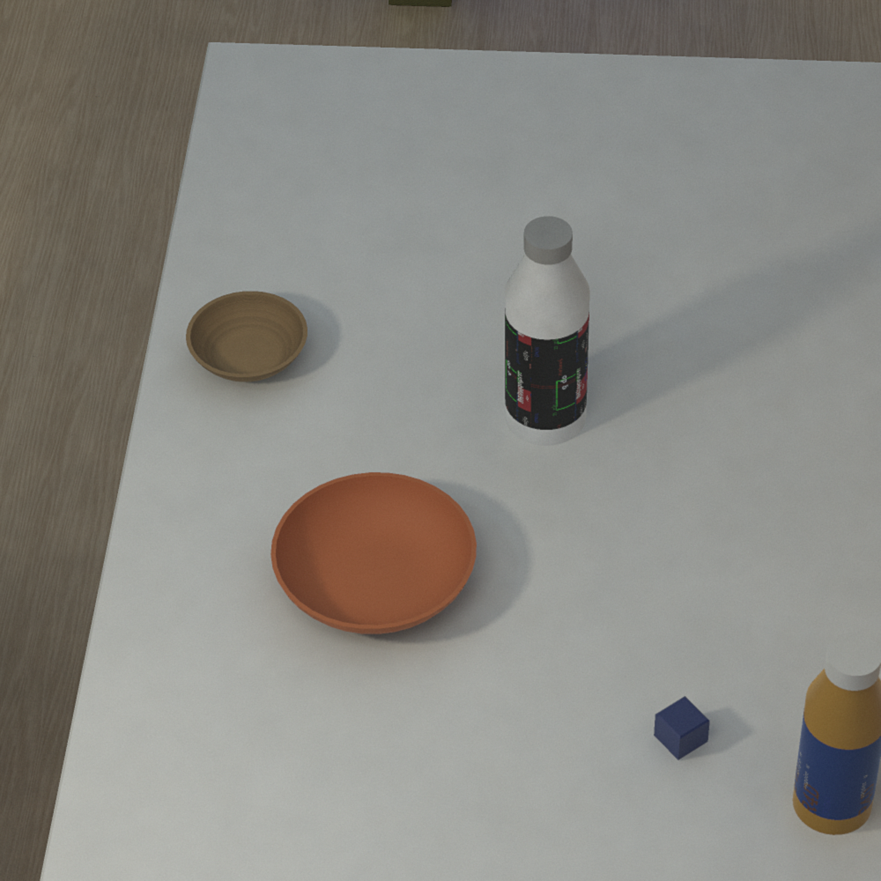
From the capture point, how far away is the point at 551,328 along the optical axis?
5.602 feet

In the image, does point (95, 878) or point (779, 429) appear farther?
point (779, 429)

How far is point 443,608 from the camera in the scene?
1.660 m

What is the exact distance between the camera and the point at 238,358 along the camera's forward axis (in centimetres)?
184.1

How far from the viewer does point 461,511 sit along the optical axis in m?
1.708

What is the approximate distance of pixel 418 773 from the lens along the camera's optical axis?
1.610 metres

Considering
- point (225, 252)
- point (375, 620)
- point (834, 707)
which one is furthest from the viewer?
point (225, 252)

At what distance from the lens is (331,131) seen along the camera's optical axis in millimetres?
2003

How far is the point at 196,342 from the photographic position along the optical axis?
1.834 meters

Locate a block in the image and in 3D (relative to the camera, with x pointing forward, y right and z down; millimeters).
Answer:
[681,728], at (1601, 141, 168)

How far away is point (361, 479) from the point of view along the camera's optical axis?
5.676 feet

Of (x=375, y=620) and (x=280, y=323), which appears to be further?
(x=280, y=323)

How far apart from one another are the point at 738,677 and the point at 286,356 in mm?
392

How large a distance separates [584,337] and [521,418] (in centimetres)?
7.6

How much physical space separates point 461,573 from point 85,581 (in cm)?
97.2

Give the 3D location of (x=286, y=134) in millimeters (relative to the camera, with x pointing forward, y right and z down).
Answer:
(2002, -113, -224)

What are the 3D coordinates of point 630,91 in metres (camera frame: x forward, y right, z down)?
(2.028, 0.141, -0.259)

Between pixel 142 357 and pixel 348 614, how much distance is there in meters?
1.152
